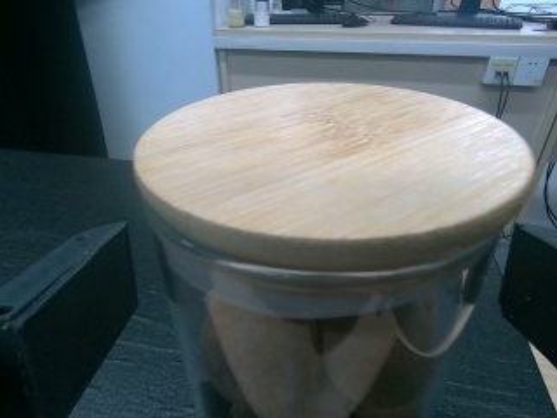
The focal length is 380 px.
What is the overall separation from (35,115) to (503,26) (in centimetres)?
169.5

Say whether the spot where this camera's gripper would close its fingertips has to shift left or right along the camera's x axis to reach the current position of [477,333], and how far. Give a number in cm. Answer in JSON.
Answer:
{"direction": "right", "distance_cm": 7.1}

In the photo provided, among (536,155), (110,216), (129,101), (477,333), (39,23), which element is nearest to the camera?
(477,333)

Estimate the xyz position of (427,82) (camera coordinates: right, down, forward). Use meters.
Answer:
(0.529, -0.449, 1.334)

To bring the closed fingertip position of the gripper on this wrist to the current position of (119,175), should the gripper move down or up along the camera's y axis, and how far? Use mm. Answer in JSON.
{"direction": "up", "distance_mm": 33}

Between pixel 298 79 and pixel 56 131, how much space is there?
0.924 m

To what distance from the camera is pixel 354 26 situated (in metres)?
1.380

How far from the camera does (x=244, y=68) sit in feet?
4.820

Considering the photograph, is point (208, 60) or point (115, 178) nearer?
point (115, 178)

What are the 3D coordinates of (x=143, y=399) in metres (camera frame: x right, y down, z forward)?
(-0.047, 0.067, 0.132)

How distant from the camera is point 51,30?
1.182 m

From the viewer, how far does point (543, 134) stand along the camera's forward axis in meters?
1.323

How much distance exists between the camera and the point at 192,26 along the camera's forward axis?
1406 millimetres

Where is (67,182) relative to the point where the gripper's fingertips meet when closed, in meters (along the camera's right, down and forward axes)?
(-0.157, -0.027, 0.150)

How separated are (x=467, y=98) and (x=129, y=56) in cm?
130.1

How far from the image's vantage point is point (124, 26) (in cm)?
146.2

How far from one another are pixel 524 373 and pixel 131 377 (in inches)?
5.67

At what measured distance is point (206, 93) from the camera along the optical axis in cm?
153.3

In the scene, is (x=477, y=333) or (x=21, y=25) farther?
(x=21, y=25)

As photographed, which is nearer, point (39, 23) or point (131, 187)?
point (131, 187)

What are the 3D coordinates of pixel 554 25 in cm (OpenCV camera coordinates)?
(94.4, -62.9, 127.4)

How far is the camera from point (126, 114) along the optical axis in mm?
1667

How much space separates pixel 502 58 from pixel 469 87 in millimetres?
130

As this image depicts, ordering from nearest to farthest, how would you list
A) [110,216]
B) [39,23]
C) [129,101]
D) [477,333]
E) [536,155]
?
1. [477,333]
2. [110,216]
3. [39,23]
4. [536,155]
5. [129,101]

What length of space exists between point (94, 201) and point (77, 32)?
1.190 m

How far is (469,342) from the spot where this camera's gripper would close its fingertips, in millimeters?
88

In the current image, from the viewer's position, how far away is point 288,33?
1.368m
